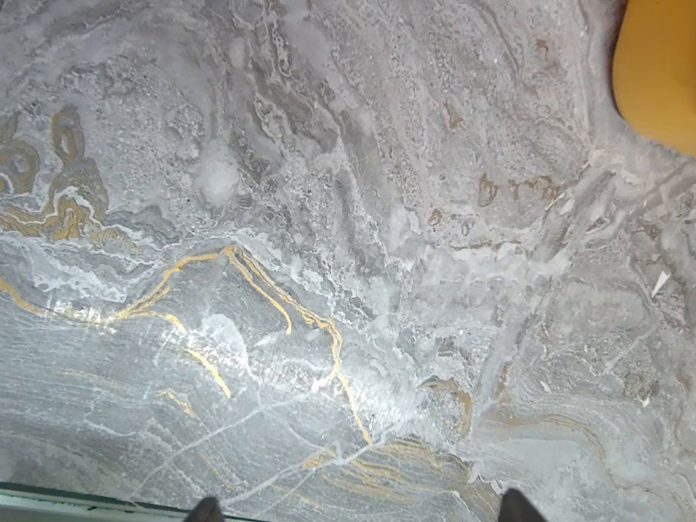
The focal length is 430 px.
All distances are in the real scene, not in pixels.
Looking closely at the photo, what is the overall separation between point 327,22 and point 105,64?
0.088 metres

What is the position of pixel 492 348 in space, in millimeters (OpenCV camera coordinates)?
(88, 50, 257)

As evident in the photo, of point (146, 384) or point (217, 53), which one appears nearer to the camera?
point (217, 53)

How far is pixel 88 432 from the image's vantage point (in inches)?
7.55

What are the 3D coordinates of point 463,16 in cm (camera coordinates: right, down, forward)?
(5.5, -10.9, 20.3)

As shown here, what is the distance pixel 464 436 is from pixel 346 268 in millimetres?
136

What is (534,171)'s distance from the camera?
23.7cm

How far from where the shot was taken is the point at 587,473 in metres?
0.316

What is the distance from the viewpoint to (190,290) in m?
0.192

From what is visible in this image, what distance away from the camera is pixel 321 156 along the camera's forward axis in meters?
0.197

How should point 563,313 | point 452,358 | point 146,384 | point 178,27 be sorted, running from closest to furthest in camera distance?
point 178,27 → point 146,384 → point 452,358 → point 563,313

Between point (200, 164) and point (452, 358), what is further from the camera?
point (452, 358)

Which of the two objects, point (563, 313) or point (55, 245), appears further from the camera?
point (563, 313)

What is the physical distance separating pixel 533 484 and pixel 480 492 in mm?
46

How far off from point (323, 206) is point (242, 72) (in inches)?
2.48

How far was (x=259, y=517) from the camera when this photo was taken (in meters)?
0.230

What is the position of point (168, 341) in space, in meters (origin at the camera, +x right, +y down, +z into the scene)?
(-0.080, 0.034, 0.194)

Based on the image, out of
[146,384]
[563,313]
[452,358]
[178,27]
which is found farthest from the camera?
[563,313]

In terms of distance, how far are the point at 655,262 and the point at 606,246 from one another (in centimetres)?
5.1

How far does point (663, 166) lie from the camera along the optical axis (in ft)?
0.880

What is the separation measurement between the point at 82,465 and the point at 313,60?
7.76 inches

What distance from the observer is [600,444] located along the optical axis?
1.031ft

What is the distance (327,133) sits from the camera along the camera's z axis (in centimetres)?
19.5
